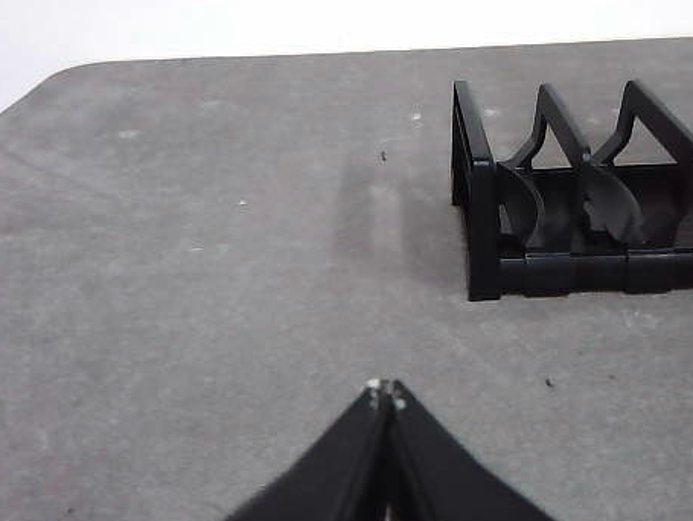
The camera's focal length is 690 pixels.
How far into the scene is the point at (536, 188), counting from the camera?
Roughly 41.4cm.
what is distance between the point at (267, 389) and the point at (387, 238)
Best guess: 13.9cm.
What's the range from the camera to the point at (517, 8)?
72.0cm from the camera.
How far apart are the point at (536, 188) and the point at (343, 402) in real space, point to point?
My estimate is 19.4cm.
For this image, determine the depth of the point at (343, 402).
The camera is 30.1cm from the point at (343, 402).
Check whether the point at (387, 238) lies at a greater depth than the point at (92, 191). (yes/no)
no
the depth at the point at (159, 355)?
33.6cm or so.
